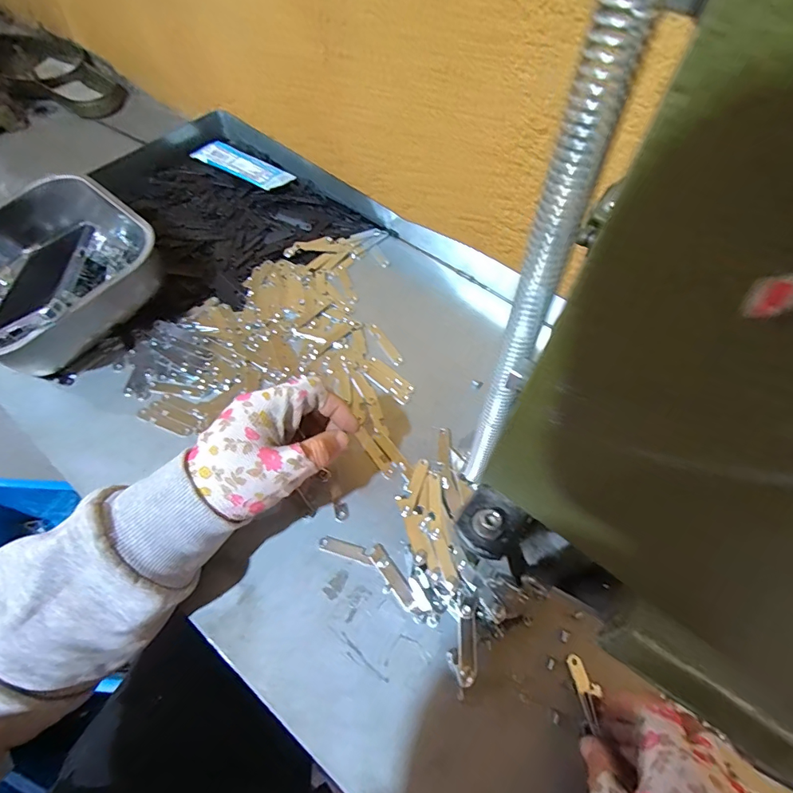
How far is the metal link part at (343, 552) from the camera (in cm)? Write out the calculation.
Endpoints: (319, 544), (373, 562)
True size ≈ 4.3 cm
Apparent size = √((373 - 319)² + (562 - 544)²) = 57 px
Focal length ≈ 450 px
Distance from the camera = focal length · true size / apparent size = 450 · 4.3 / 57 = 33.9 cm
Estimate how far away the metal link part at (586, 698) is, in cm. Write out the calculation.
Endpoints: (572, 653), (598, 733)
True size ≈ 5.5 cm
Apparent size = √((598 - 572)² + (733 - 653)²) = 84 px
Distance from the camera = focal length · true size / apparent size = 450 · 5.5 / 84 = 29.5 cm
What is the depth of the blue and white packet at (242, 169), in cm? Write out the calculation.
Endpoints: (201, 147), (286, 185)
True size ≈ 11.2 cm
Apparent size = √((286 - 201)² + (185 - 147)²) = 93 px
Distance from the camera = focal length · true size / apparent size = 450 · 11.2 / 93 = 54.2 cm
